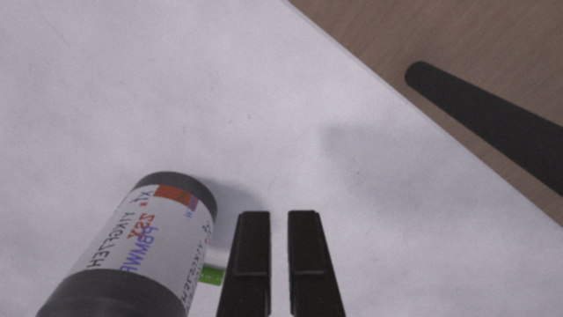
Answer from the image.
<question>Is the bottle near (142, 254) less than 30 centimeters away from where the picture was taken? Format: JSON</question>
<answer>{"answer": true}</answer>
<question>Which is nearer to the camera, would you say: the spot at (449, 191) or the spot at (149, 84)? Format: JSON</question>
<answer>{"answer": "spot at (149, 84)"}</answer>
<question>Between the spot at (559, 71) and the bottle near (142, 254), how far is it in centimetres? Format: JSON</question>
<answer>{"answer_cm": 135.8}</answer>
